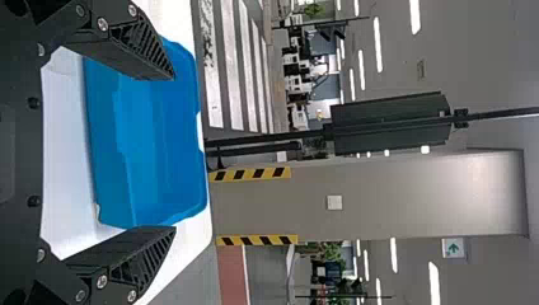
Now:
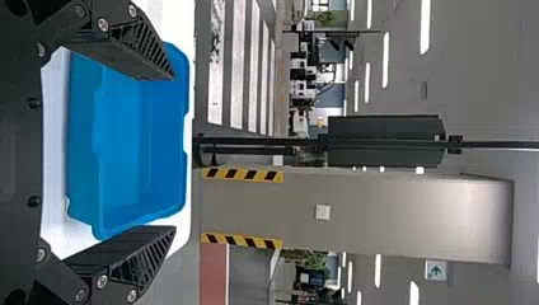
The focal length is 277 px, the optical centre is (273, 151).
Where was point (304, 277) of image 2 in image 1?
[321, 271]
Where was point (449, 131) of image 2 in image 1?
[453, 106]
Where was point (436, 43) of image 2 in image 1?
[428, 22]
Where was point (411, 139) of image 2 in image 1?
[415, 118]
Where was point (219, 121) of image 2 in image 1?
[220, 124]
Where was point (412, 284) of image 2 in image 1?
[430, 264]
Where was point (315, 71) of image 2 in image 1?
[308, 65]
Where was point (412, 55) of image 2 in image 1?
[404, 36]
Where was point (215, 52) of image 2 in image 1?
[208, 56]
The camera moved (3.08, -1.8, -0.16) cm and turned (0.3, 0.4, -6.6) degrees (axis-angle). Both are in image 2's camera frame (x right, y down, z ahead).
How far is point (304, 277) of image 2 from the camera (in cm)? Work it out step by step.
Same point in image 1: (321, 271)
Lens distortion: small
With the camera's turn undone = (321, 271) rotated by (-0.3, -0.4, 6.6) degrees = (305, 277)
Disparity in x = 305 - 304 = 1 px, too small to triangulate
Depth ≈ 851.8 cm
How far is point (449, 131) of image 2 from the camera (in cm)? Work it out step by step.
Same point in image 1: (453, 106)
Lens distortion: small
With the camera's turn undone = (453, 106) rotated by (-0.3, -0.4, 6.6) degrees = (454, 128)
Disparity in x = 454 - 449 = 5 px, too small to triangulate
Depth ≈ 337.4 cm
